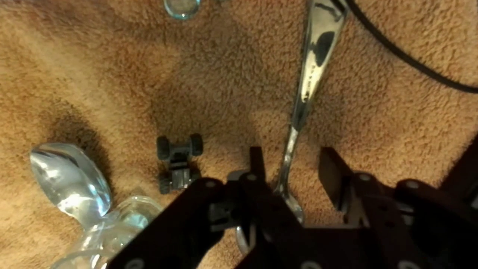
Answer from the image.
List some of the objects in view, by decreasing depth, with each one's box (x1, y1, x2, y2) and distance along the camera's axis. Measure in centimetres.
- small toy car chassis: [156, 133, 203, 194]; 16.4 cm
- brown towel: [0, 0, 478, 268]; 15.4 cm
- metal spoon: [30, 143, 111, 229]; 15.4 cm
- metal spoon: [236, 0, 347, 254]; 14.6 cm

